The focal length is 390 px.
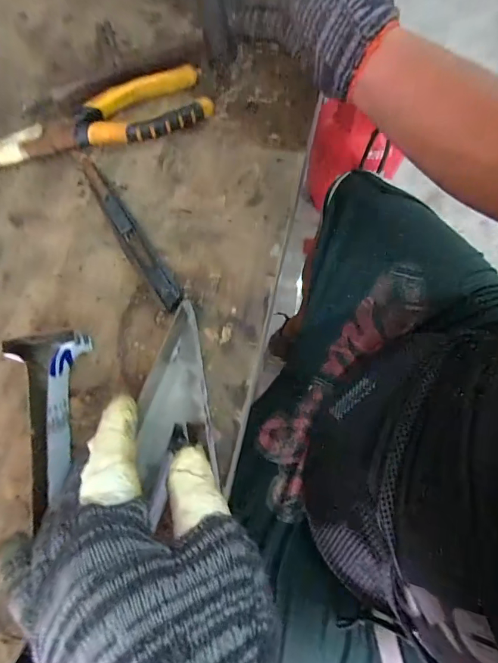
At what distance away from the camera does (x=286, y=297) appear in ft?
3.48

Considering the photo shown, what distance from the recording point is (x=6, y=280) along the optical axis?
0.920 feet

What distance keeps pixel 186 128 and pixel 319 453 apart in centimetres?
31.7

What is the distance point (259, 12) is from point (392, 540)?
437mm

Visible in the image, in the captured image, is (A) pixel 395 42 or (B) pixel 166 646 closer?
(B) pixel 166 646

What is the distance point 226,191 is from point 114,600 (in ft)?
0.86

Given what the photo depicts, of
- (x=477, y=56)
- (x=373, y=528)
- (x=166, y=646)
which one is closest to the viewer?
(x=166, y=646)

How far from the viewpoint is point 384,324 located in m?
0.43

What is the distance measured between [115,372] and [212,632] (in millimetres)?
166

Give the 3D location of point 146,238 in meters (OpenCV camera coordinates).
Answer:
(-0.076, -0.069, 0.285)

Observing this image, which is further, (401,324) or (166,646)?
(401,324)

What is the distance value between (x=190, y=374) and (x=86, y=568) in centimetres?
12.7

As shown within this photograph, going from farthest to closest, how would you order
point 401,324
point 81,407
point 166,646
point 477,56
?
point 477,56
point 401,324
point 81,407
point 166,646

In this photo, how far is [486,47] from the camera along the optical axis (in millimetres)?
1471

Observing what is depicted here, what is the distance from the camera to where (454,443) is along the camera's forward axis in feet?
1.00

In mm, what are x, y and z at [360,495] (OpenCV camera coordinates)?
(92, 135, 318)

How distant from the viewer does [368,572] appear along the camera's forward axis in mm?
306

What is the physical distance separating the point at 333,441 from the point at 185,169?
277mm

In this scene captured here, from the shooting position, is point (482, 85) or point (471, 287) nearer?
point (482, 85)

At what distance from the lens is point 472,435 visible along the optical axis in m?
0.30

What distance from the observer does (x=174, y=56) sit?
326mm

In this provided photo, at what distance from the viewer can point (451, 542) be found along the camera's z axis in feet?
0.89

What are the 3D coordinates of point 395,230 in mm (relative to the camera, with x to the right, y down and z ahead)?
(188, -130, 493)
